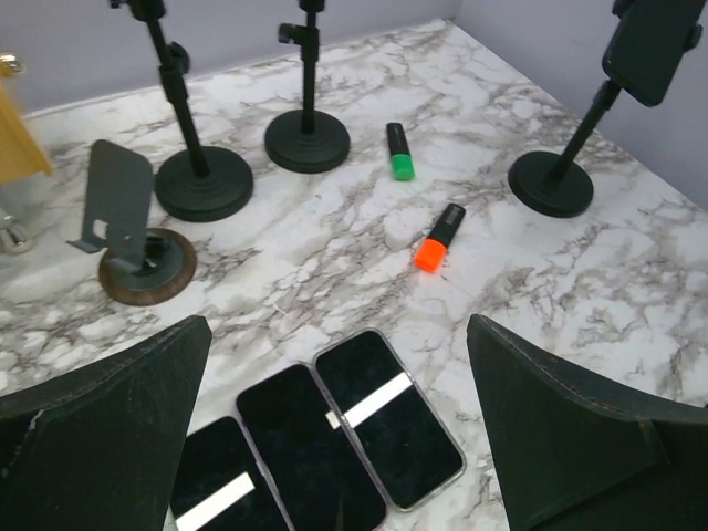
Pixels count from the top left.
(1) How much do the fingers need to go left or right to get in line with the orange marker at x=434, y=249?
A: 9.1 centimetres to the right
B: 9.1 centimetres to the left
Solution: A
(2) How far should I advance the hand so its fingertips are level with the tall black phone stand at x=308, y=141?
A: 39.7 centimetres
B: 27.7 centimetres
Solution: A
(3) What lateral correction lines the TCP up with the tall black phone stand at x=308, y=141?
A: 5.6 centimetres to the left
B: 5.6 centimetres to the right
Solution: A
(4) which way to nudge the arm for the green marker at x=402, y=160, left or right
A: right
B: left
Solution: A
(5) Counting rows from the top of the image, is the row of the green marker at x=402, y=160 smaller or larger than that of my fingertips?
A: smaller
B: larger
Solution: A
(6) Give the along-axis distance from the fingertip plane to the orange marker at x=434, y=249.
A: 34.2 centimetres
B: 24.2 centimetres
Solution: B
